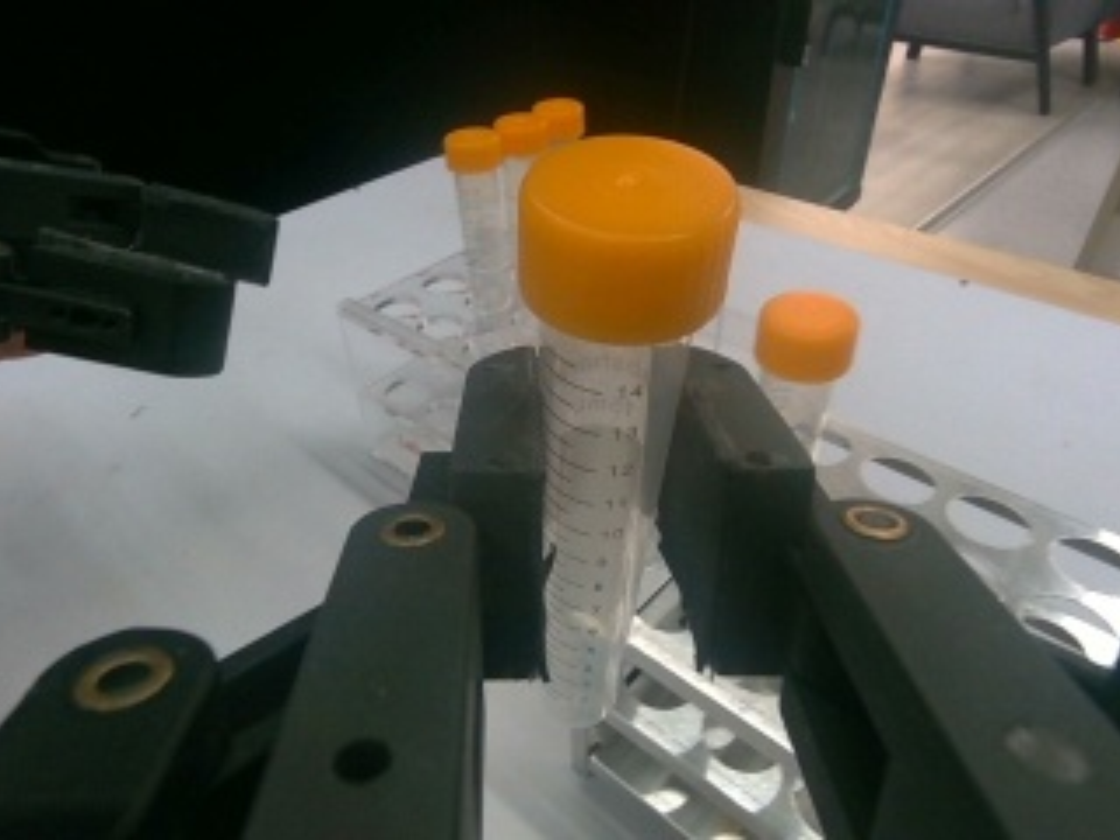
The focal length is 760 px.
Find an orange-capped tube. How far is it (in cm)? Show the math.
Location: (806, 320)
Opposite edges: (757, 350), (839, 381)
Size in the image = sqrt((839 - 757)**2 + (381 - 350)**2) = 88 px
Physical size ~ 1.8 cm
Distance = focal length * physical size / size in the image = 760 * 1.8 / 88 = 15.5 cm
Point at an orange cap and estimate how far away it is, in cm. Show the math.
Location: (624, 197)
Opposite edges: (519, 241), (733, 241)
Size in the image = 733 - 519 = 214 px
Physical size ~ 1.8 cm
Distance = focal length * physical size / size in the image = 760 * 1.8 / 214 = 6.4 cm
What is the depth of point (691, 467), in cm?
8.4
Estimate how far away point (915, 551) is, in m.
0.070
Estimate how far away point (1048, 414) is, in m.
0.334
